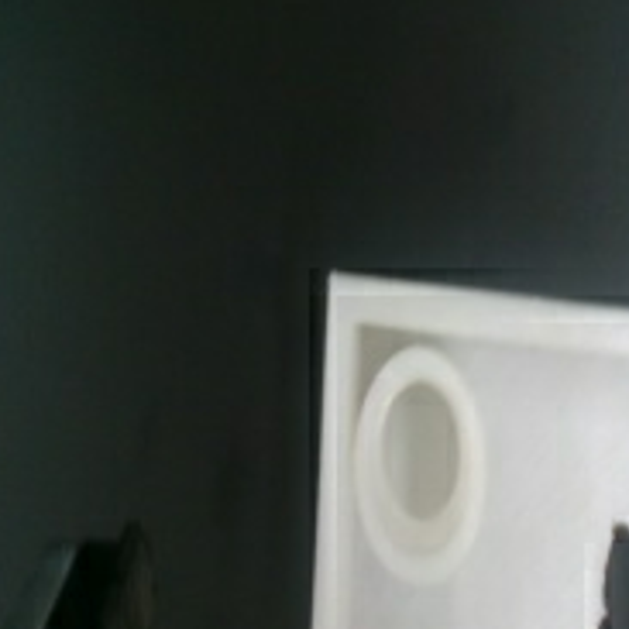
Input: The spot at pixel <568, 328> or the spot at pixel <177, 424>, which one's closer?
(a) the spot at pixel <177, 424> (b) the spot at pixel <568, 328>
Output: (b) the spot at pixel <568, 328>
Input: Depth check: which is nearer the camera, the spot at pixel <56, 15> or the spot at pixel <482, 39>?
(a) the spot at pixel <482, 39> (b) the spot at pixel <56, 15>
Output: (a) the spot at pixel <482, 39>
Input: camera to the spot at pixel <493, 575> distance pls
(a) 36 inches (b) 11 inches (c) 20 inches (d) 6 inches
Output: (d) 6 inches
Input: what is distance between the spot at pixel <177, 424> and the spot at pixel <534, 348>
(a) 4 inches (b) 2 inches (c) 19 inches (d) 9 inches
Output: (a) 4 inches
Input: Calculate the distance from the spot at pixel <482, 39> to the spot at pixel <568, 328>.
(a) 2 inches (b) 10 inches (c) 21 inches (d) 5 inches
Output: (a) 2 inches
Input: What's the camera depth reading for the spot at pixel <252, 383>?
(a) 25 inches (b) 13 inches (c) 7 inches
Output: (c) 7 inches
